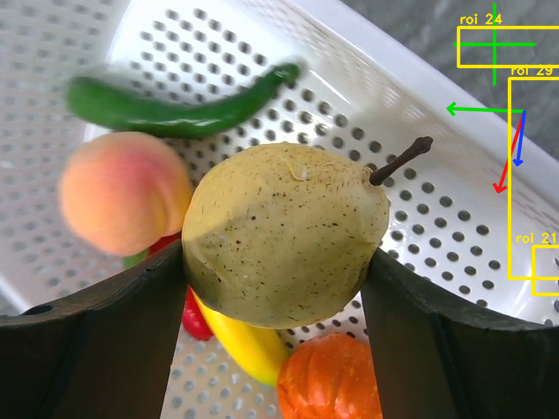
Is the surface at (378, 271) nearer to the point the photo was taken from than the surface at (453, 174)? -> Yes.
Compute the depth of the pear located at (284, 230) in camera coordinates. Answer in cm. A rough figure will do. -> 11 cm.
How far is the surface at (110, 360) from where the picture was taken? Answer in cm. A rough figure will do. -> 8 cm.
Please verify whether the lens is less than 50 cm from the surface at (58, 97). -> Yes.
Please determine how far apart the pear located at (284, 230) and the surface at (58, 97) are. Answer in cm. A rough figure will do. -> 22 cm.
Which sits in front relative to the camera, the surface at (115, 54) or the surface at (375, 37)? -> The surface at (375, 37).
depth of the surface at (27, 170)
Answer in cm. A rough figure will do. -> 24 cm.
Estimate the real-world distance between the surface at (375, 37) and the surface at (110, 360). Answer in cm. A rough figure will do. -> 11 cm.
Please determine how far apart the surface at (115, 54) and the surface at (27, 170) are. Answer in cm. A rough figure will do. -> 10 cm.
